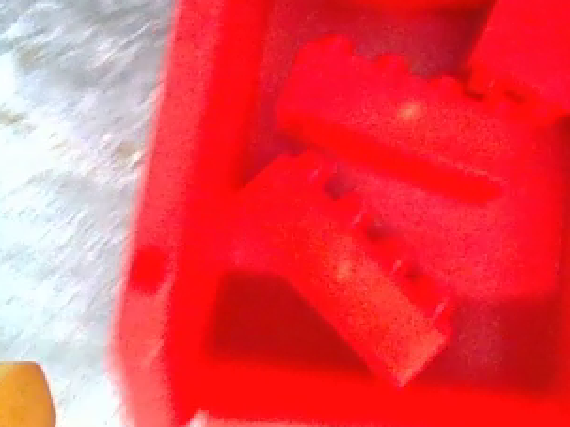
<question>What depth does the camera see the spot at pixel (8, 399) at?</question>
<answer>About 9.2 cm</answer>
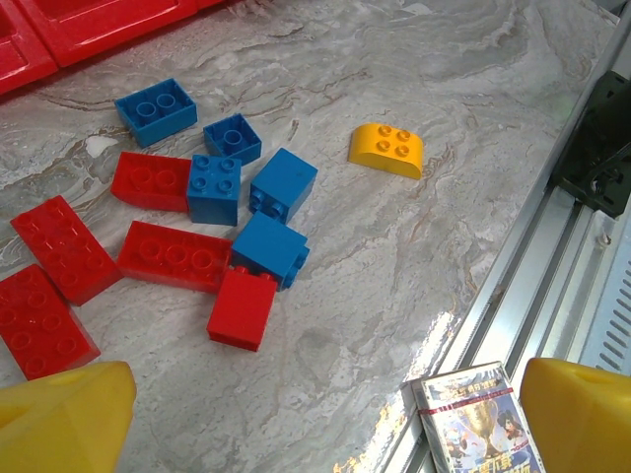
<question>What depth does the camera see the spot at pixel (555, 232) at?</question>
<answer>About 33.8 cm</answer>
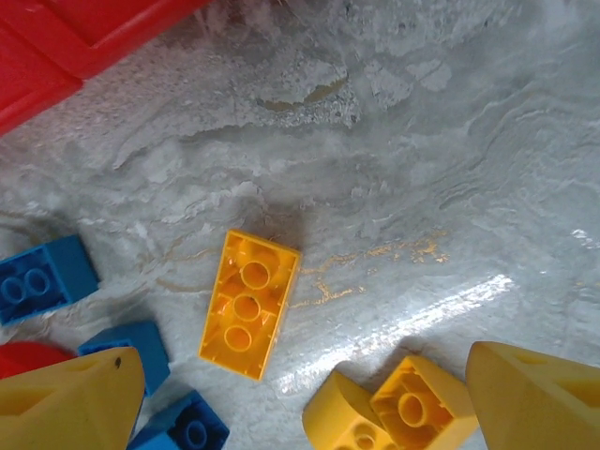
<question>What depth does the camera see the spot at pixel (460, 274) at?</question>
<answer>About 15.8 cm</answer>
